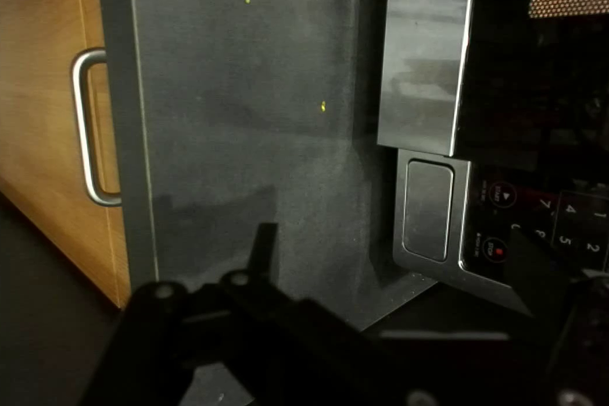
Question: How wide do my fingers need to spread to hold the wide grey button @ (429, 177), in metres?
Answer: I'd put it at 0.031 m.

